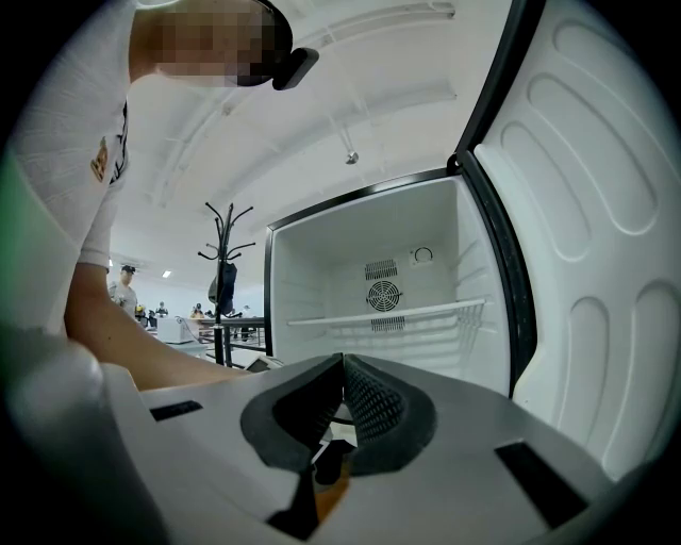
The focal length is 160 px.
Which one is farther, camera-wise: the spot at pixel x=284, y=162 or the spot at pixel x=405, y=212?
The spot at pixel x=284, y=162 lies farther out.
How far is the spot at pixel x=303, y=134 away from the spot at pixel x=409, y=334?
305.9 centimetres or so.
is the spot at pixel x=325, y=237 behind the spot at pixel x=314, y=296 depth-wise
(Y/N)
N.
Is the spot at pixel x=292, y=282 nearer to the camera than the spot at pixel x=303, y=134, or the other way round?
Looks like the spot at pixel x=292, y=282.
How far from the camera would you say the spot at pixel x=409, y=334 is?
That's 39.7 centimetres.
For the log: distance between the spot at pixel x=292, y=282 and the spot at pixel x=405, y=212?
Around 30.3 centimetres.
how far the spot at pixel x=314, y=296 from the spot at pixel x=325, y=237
Best guess: 18.2 centimetres.
